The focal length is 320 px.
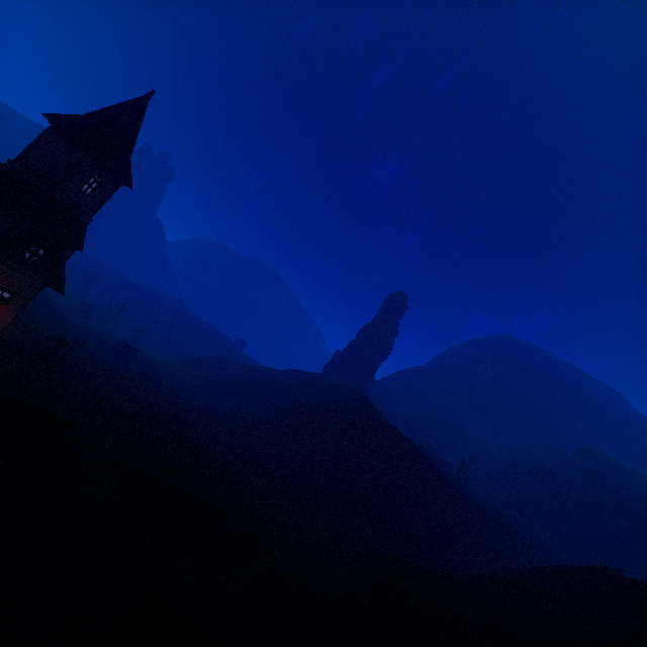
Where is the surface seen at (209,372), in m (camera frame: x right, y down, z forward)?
(-21.37, 9.21, 60.78)

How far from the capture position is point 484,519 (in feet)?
120

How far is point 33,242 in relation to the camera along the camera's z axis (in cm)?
1825

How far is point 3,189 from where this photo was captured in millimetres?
17922

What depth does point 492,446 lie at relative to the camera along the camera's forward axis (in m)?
64.4

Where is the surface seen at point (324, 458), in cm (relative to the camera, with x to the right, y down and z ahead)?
(5, 1408, 3375)

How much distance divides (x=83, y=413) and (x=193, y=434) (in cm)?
1090

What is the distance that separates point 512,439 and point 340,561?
75.9 m

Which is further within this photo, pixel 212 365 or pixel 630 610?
pixel 212 365

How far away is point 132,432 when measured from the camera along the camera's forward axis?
808 inches

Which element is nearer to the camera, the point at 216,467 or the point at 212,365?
the point at 216,467

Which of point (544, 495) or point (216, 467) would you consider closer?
point (216, 467)

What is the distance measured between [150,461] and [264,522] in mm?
7383

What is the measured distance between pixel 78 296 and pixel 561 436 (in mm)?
114069

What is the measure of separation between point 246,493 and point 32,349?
1994 centimetres

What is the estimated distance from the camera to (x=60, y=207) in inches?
764

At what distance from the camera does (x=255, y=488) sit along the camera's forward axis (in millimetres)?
23906

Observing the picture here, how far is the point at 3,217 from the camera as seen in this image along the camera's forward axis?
17.6 metres

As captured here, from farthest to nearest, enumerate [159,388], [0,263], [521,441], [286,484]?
[521,441]
[159,388]
[286,484]
[0,263]

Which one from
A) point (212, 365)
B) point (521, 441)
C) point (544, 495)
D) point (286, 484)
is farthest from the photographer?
point (521, 441)

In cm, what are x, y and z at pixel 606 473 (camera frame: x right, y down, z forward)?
(4392, 2333, 5028)

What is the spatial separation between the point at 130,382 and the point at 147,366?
55.3 ft

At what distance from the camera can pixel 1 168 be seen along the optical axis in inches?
736
